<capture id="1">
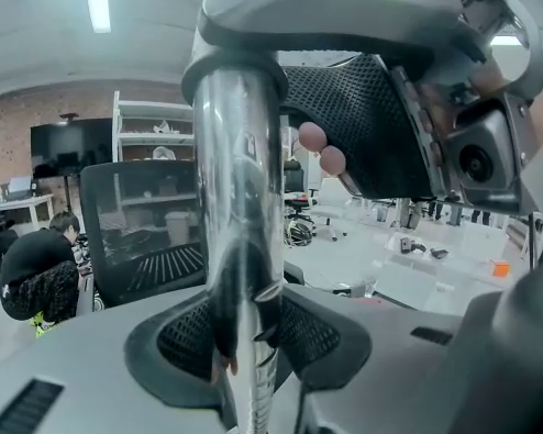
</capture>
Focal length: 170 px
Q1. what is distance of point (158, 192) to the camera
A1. approximately 53 cm

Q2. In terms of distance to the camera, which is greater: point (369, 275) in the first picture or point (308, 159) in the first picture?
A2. point (308, 159) in the first picture

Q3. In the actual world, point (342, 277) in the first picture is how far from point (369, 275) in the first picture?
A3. approximately 32 cm

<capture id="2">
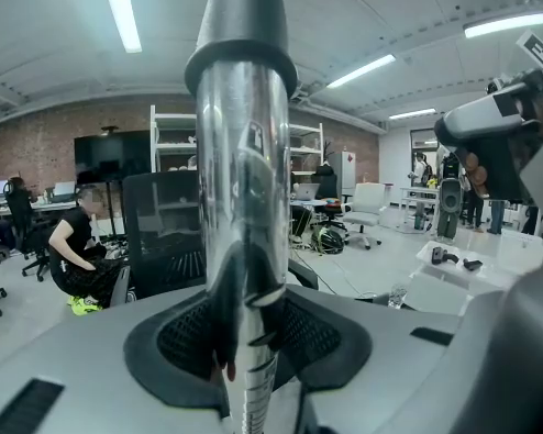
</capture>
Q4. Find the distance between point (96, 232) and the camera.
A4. approximately 202 cm

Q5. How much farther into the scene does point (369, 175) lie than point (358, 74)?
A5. approximately 372 cm

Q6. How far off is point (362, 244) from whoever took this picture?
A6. approximately 261 cm

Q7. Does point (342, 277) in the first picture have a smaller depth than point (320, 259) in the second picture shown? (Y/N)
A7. Y

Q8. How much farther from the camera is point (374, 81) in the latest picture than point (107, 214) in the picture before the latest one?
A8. 251 cm

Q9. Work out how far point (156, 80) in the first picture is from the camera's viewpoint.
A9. approximately 199 cm

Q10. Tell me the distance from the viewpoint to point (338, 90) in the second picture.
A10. approximately 345 cm

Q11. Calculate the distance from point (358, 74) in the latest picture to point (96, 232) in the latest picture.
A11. approximately 532 cm

